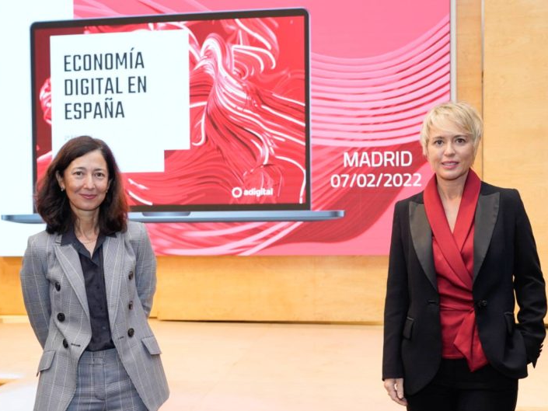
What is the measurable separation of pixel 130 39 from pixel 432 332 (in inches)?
139

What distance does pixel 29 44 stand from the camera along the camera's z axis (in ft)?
15.2

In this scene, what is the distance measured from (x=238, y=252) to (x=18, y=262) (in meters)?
1.75

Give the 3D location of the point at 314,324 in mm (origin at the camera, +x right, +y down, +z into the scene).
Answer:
(287, 845, 4619)

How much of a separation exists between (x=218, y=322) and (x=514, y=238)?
133 inches

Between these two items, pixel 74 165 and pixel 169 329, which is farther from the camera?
pixel 169 329

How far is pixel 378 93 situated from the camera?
439 cm

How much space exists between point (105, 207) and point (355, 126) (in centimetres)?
290

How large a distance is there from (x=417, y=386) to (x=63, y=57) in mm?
3800

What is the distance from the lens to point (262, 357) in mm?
3630

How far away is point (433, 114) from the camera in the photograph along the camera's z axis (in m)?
1.55

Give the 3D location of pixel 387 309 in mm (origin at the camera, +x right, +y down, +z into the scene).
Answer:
(283, 260, 1624)

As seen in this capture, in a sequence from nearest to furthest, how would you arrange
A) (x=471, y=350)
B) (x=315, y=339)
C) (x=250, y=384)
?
(x=471, y=350) → (x=250, y=384) → (x=315, y=339)

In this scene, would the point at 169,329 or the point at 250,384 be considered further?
the point at 169,329

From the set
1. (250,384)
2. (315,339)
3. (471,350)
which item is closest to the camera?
(471,350)

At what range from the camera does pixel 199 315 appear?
467cm

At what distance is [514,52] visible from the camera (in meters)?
4.22

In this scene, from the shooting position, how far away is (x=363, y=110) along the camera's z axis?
4410 mm

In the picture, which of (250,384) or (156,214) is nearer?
(250,384)

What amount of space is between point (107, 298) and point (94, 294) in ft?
0.14

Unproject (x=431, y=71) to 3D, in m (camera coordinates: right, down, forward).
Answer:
(1.05, -0.89, 4.35)

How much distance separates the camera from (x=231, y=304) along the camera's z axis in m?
4.65

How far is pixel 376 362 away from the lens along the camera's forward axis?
11.5 ft
